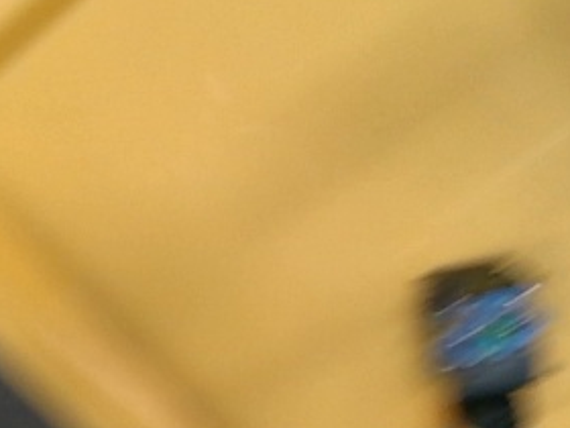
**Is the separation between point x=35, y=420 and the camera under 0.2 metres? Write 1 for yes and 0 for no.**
0

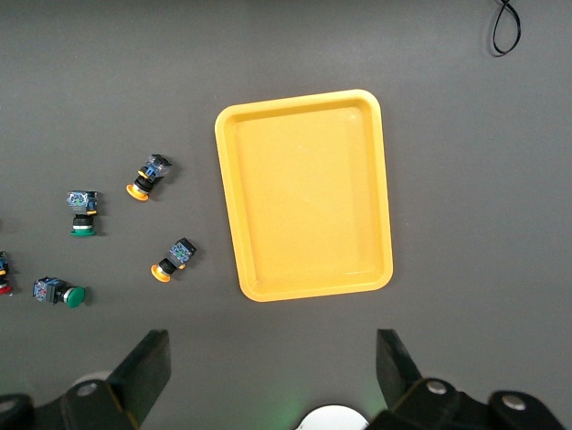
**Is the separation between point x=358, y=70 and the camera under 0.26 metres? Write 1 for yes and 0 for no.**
0

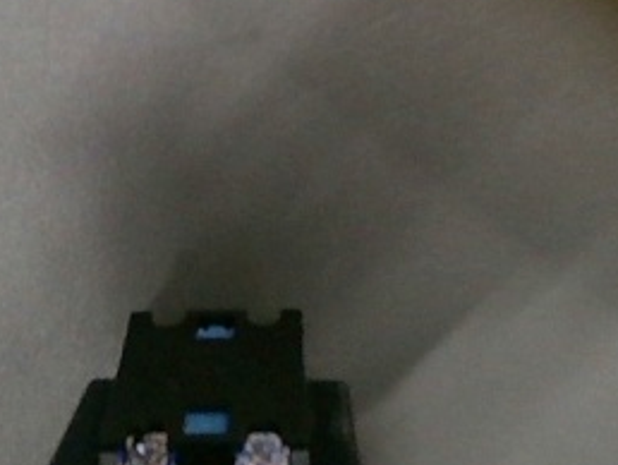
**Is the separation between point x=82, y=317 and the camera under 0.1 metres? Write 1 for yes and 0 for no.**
0

